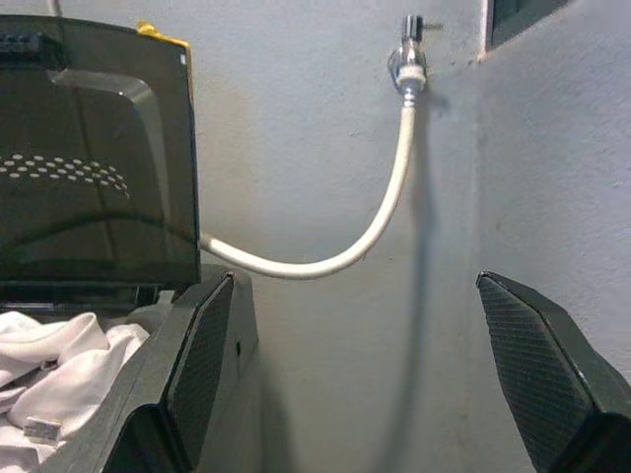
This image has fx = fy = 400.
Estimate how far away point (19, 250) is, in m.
0.454
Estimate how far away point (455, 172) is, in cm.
58.2
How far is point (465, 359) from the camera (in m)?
0.632
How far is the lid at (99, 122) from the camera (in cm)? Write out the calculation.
Real size ≈ 27.0 cm
Endpoints: (99, 24), (99, 283)
Apparent size = 283 - 24 = 259 px
Depth = focal length · real size / apparent size = 400 · 27.0 / 259 = 41.7 cm
